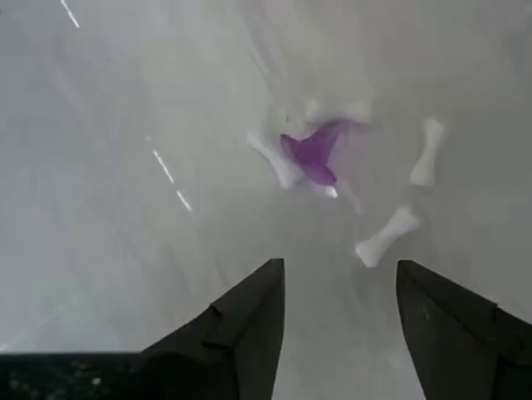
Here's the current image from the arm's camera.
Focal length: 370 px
* **gripper advance to level with the purple trinket:** 3.8cm
* **end effector lateral offset to the purple trinket:** left 0.8cm
